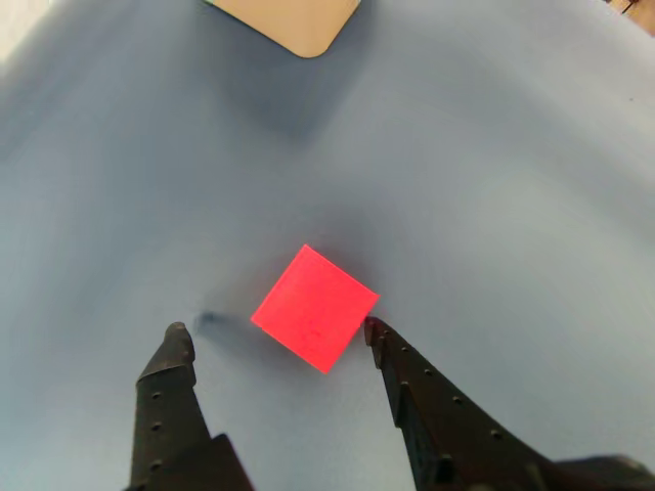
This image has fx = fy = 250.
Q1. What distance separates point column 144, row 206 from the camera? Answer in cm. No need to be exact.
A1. 13 cm

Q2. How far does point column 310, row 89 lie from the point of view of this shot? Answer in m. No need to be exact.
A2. 0.13 m

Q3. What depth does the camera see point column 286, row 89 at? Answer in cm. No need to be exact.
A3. 13 cm

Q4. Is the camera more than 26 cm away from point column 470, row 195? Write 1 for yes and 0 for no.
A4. 0

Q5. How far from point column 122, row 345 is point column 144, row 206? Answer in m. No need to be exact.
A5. 0.07 m

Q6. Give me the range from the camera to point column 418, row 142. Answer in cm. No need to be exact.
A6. 13 cm

